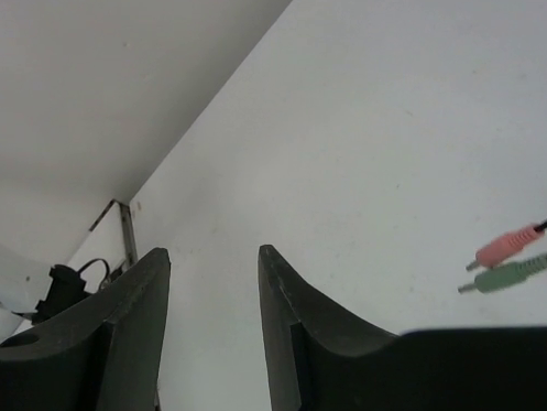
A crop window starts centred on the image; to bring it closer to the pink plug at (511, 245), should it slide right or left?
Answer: right
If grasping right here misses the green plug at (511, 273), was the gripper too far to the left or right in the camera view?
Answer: left
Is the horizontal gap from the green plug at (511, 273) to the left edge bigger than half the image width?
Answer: yes
